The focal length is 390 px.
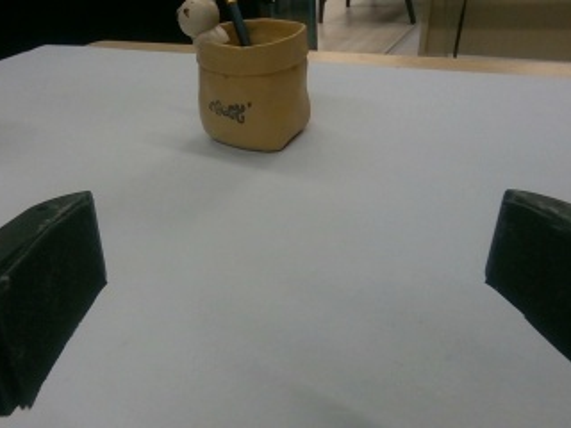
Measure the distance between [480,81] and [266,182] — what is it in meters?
0.234

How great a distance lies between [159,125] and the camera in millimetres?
343

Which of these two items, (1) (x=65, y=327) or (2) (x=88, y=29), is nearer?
(1) (x=65, y=327)

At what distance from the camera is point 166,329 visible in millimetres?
172

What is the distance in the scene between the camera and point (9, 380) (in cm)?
5.9

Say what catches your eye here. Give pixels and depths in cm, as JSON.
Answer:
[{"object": "pot", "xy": [252, 84], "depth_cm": 25.6}]

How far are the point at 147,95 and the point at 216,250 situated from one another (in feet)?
0.888

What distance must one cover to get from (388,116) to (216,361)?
0.238 metres

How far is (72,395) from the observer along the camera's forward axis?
151mm

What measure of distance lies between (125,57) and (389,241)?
0.490 m

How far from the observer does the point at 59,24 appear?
1206 millimetres

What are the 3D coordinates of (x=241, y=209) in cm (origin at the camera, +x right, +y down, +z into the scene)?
(-2.7, -0.3, 23.7)

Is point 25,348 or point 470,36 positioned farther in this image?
point 470,36

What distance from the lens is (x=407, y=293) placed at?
17.5 cm

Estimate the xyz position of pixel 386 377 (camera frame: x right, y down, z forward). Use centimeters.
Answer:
(3.7, 6.1, 14.5)

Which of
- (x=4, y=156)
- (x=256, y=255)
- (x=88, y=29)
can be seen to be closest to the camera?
(x=256, y=255)

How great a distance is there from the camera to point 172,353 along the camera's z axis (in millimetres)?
162

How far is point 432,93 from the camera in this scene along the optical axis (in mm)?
343
